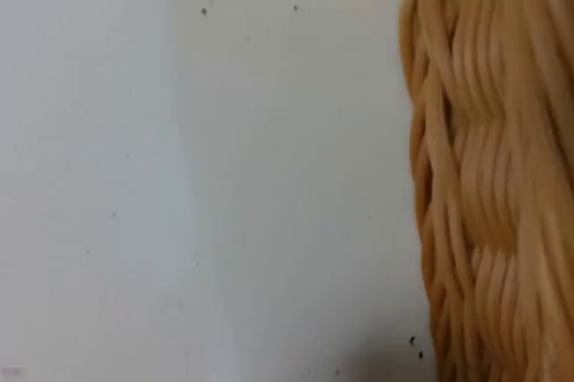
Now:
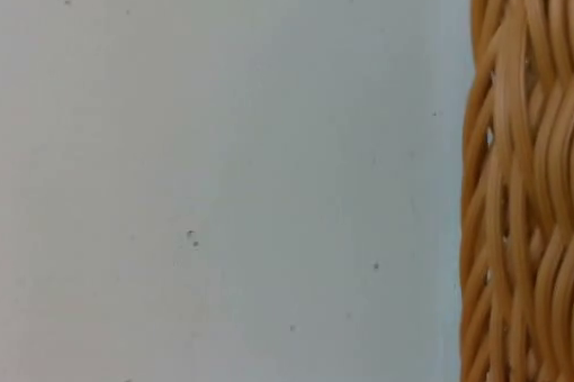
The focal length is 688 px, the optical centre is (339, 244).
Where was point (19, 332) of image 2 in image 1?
out of view
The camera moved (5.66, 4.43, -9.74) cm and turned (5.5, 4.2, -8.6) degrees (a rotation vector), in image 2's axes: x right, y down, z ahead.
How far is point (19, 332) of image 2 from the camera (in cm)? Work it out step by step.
Same point in image 1: out of view, so can't triangulate
Estimated depth: about 22.8 cm
